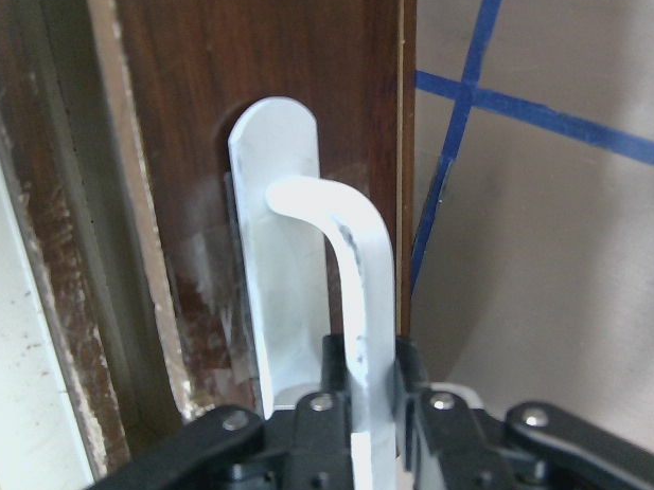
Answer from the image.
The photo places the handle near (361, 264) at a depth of 12 centimeters.
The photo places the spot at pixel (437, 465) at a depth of 8 centimeters.
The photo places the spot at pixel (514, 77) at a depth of 24 centimeters.
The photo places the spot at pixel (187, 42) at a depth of 12 centimeters.
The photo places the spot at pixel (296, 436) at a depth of 9 centimeters.
